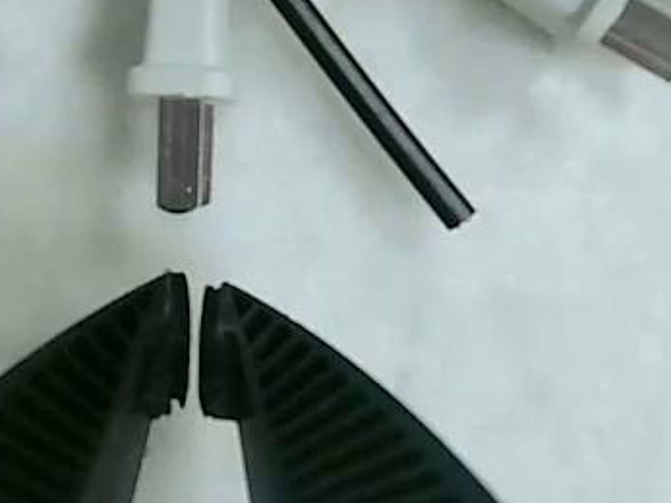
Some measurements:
What depth does the camera see point (x=291, y=273) at, in centimetres?

Point (x=291, y=273) appears at a camera distance of 13.8 cm.

Give the depth of point (x=434, y=413) relative to the camera. In centimetres, please.

From the lens, point (x=434, y=413) is about 14.3 cm away.

distance from camera to point (x=526, y=403), in centimetres?

Point (x=526, y=403) lies at roughly 14.6 cm from the camera.

distance from camera to point (x=292, y=89), in centimetres?

In camera coordinates, point (x=292, y=89) has a depth of 13.8 cm.

What distance separates point (x=349, y=35) from the camera, in centimetres?

Relative to the camera, point (x=349, y=35) sits at a depth of 14.1 cm.

Point (x=233, y=153) to point (x=302, y=2), how far, in centimetres?

Measured in 3D, the distance from point (x=233, y=153) to point (x=302, y=2) is 2.5 cm.

the camera and point (x=233, y=153) less than 9 cm apart? Yes or no?

No.

